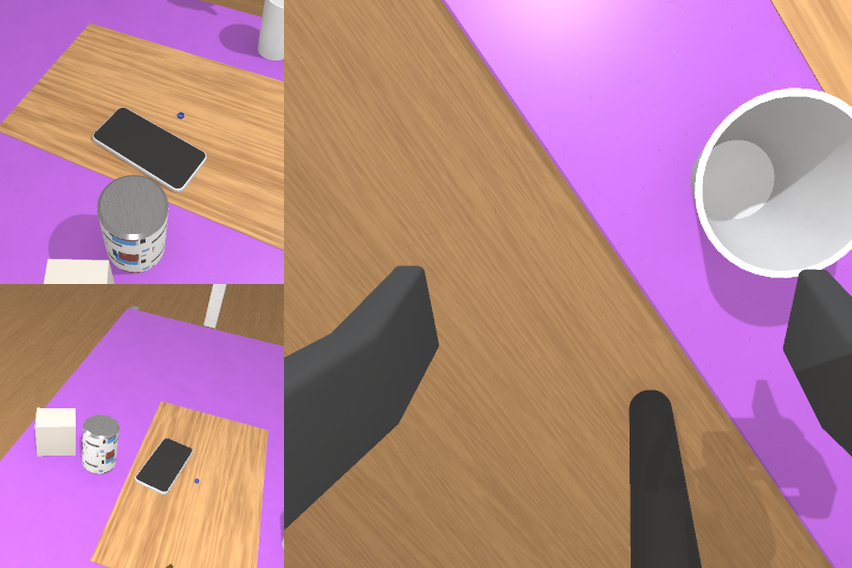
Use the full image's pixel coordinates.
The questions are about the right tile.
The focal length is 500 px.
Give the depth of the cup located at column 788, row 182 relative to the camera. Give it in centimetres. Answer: Seen from the camera, the cup located at column 788, row 182 lies at a depth of 28.2 cm.
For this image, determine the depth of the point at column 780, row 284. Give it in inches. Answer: The z-distance from the camera to the point at column 780, row 284 is 12.6 in.
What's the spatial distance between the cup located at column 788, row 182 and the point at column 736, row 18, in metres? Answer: The distance from the cup located at column 788, row 182 to the point at column 736, row 18 is 0.102 m.
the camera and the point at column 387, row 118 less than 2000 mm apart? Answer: Yes
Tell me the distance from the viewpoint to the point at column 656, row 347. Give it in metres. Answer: The point at column 656, row 347 sits 1.012 m from the camera.
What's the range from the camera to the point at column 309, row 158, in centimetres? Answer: Looking through the camera, the point at column 309, row 158 is about 100.7 cm away.
